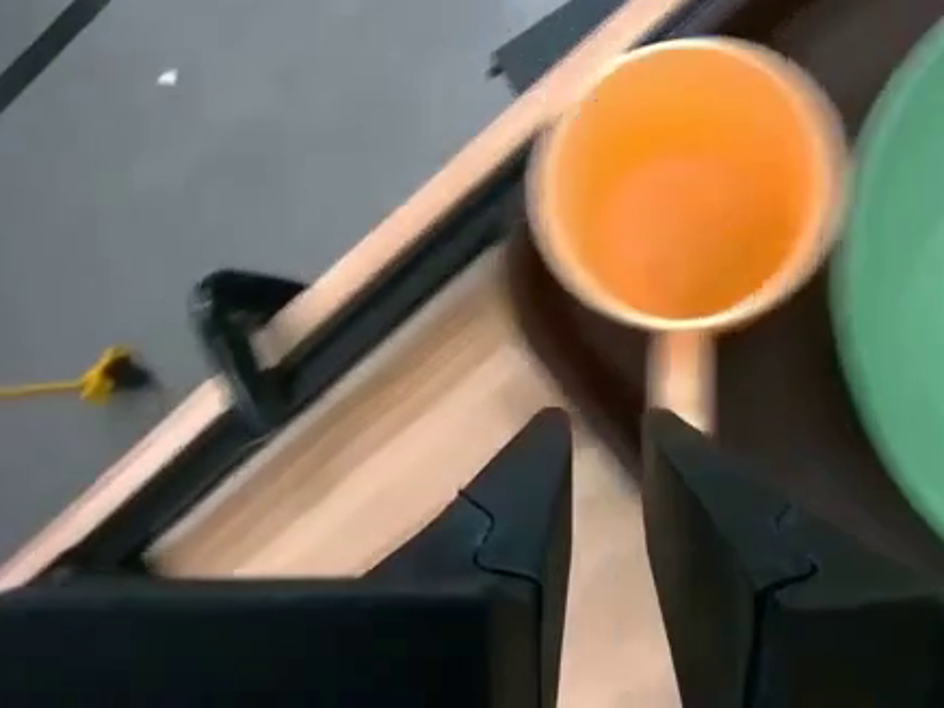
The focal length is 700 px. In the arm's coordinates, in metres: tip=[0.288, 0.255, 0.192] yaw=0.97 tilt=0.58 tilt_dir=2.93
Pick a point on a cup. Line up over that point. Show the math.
Cup: pixel (687, 185)
Going straight down, the gripper lands at: (687, 452)
Error right in the picture ≈ 0.006 m
Error up in the picture ≈ 0.099 m
Picture right, in the arm's axes = (cos(yaw), sin(yaw)) = (cos(0.97), sin(0.97)) = (0.565, 0.825)
Picture up, in the arm's axes = (-sin(yaw), cos(yaw)) = (-0.825, 0.565)
Move = error right * picture right + error up * picture up = 0.006 * (0.565, 0.825) + 0.099 * (-0.825, 0.565) = (-0.078, 0.061) m
New position = tip + move = (0.288, 0.255) + (-0.078, 0.061) = (0.210, 0.316) m
Distance to move = sqrt((-0.078)^2 + 0.061^2) = 0.099 m
Lined up before moving (within 0.02 m)? 0.099 >= 0.02, so no
